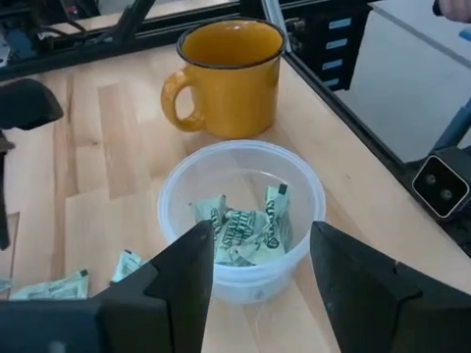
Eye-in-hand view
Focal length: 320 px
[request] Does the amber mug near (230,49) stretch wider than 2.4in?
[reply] Yes.
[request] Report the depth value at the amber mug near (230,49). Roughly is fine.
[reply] It's 36cm away.
